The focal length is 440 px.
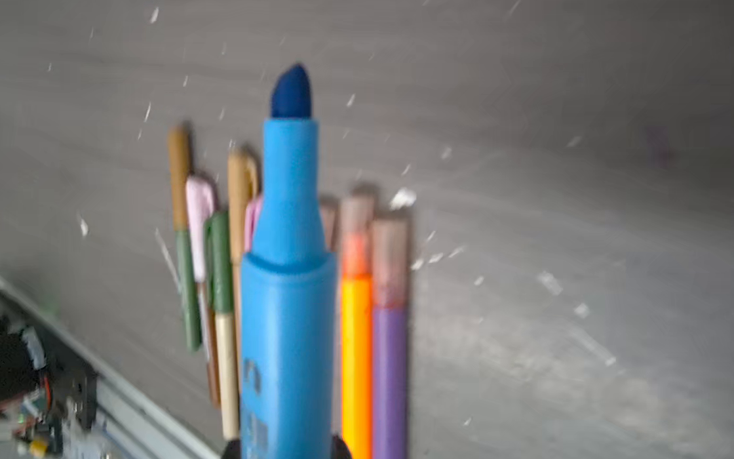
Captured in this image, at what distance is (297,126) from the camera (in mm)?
61

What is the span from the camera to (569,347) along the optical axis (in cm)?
18.7

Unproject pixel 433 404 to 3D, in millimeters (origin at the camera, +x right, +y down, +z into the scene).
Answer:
(28, 76, 217)

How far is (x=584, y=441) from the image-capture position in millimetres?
191

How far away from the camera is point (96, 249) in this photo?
0.326 m

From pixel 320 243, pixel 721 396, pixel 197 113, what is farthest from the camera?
pixel 197 113

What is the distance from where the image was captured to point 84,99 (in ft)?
0.985

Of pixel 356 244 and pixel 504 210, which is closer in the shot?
pixel 504 210

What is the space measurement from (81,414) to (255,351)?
15.60 inches

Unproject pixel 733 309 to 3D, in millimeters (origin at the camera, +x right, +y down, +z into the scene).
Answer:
(113, 23, 164)

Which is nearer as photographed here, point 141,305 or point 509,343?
point 509,343

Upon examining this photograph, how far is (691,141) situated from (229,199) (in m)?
0.195

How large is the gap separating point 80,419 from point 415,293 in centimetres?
33.6

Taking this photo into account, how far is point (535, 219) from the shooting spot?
0.184 metres

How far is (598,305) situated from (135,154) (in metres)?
0.276

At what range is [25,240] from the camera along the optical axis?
1.250 feet

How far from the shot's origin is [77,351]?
0.364m

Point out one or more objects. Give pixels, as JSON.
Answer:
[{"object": "blue marker", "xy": [286, 301]}]
